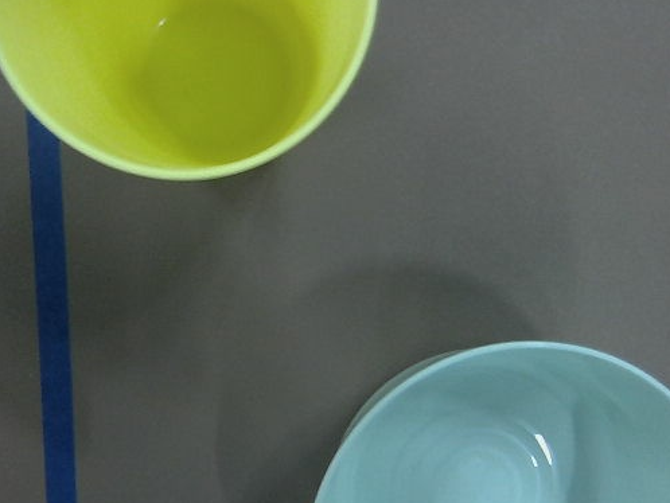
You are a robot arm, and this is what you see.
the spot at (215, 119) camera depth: 7.9 inches
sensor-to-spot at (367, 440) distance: 8.0 inches
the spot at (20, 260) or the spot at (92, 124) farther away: the spot at (20, 260)
